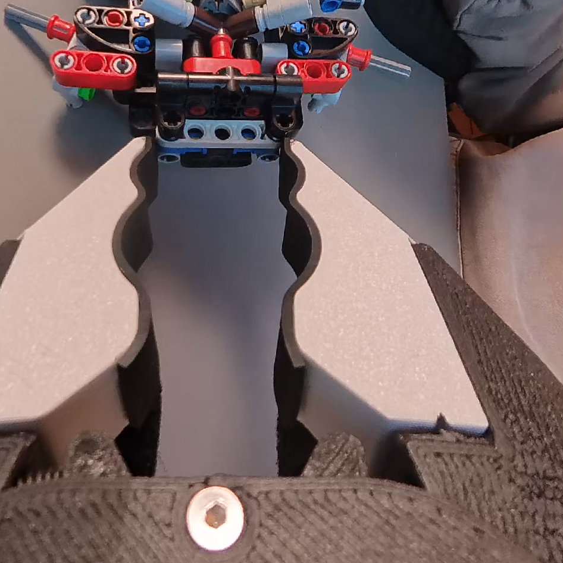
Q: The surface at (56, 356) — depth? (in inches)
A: 2.8 inches or so.
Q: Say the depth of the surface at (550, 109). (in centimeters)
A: 41.7 centimeters.
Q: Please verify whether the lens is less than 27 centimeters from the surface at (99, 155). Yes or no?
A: Yes.
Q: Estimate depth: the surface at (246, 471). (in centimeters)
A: It's about 17.8 centimeters away.
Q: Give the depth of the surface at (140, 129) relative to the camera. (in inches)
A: I'd estimate 5.0 inches.
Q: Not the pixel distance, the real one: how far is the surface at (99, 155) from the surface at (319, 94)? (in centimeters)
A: I get 7.3 centimeters.
